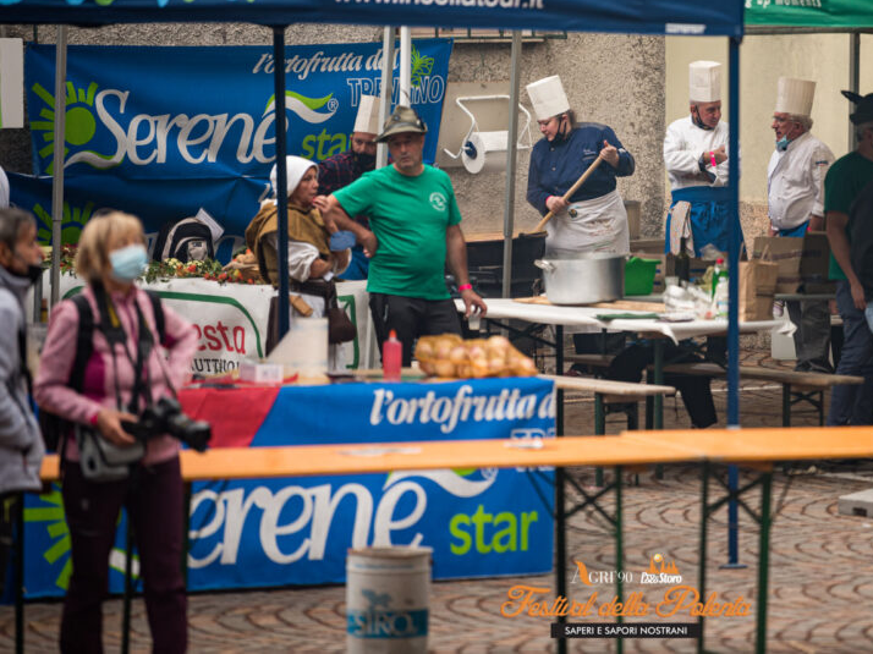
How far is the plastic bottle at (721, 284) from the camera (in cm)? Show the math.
Opposite edges: (722, 258), (719, 317)
Physical span ~ 35.3 cm
Span in the image = sqrt((722 - 719)**2 + (317 - 258)**2) = 59 px
Focal length ~ 3320 px
Distance = focal length * physical span / span in the image = 3320 * 35.3 / 59 = 1986.4 cm
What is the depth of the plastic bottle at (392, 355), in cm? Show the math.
Opposite edges: (392, 329), (392, 381)
Physical span ~ 23.7 cm
Span in the image = 381 - 329 = 52 px
Distance = focal length * physical span / span in the image = 3320 * 23.7 / 52 = 1513.2 cm
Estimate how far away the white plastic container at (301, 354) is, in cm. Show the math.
Opposite edges: (299, 317), (299, 383)
Physical span ~ 30.0 cm
Span in the image = 383 - 317 = 66 px
Distance = focal length * physical span / span in the image = 3320 * 30.0 / 66 = 1509.1 cm
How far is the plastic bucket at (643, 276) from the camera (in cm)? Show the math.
Opposite edges: (641, 257), (641, 296)
Physical span ~ 25.3 cm
Span in the image = 296 - 257 = 39 px
Distance = focal length * physical span / span in the image = 3320 * 25.3 / 39 = 2153.7 cm
